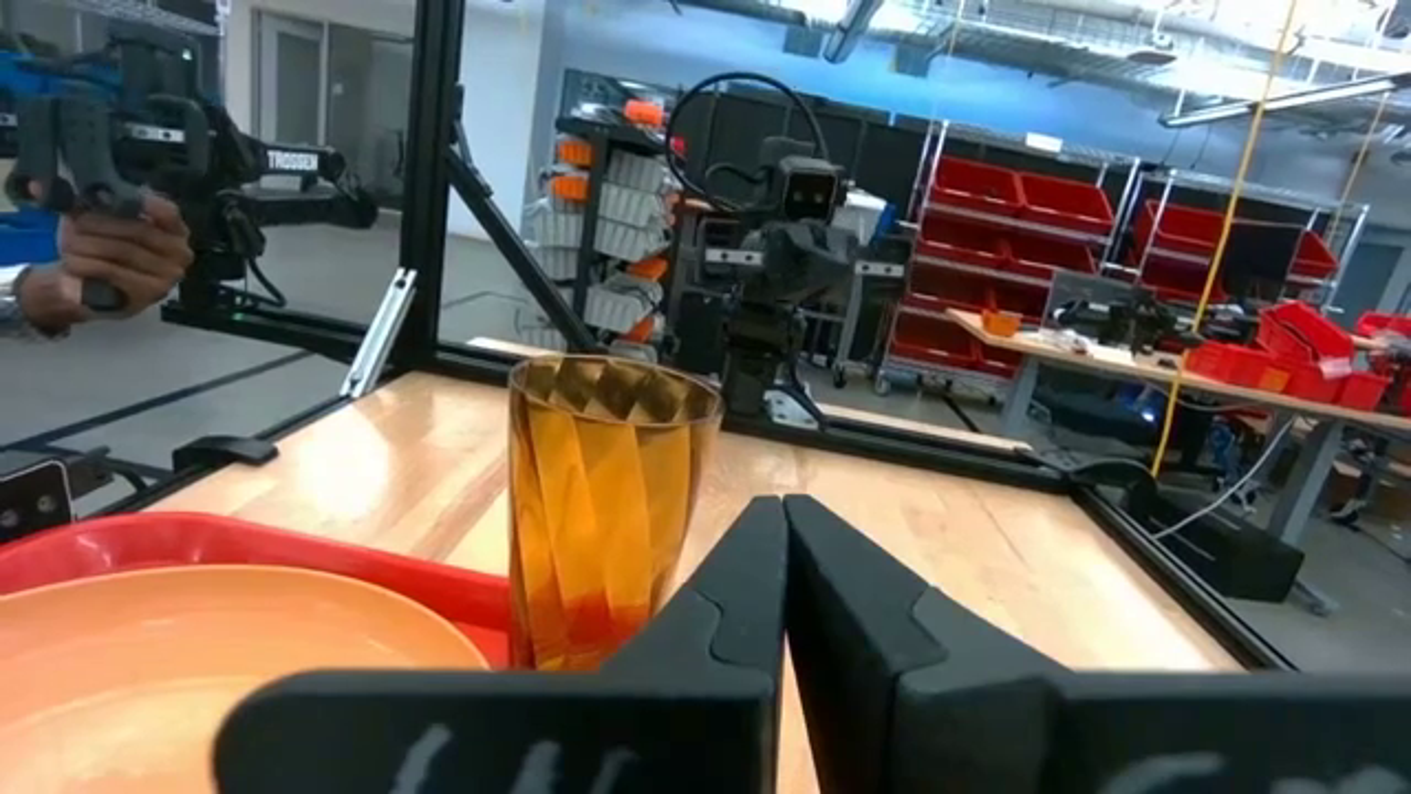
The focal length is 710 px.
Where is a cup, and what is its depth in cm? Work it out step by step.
Position in the image: (585, 506)
Edge pixels: (512, 512), (691, 512)
Apparent span = 691 - 512 = 179 px
Real span: about 7.2 cm
Depth = focal length * real span / apparent span = 710 * 7.2 / 179 = 28.6 cm
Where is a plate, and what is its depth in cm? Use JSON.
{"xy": [139, 649], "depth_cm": 28.9}
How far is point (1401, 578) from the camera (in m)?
2.84
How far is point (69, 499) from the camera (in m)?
0.36
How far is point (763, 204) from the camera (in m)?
0.63
